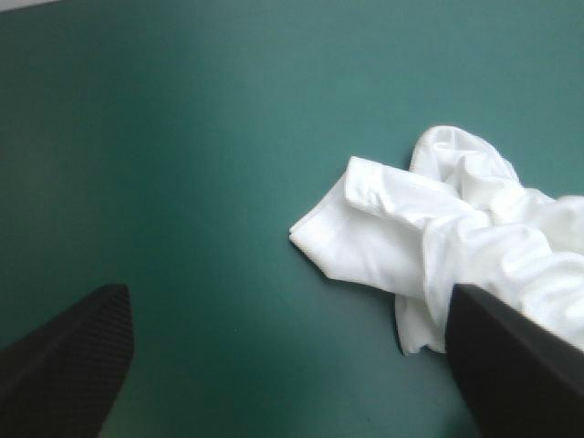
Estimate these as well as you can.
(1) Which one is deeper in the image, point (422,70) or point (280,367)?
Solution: point (422,70)
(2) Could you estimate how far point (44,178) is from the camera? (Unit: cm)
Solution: 33.0 centimeters
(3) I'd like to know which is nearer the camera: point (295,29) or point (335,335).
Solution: point (335,335)
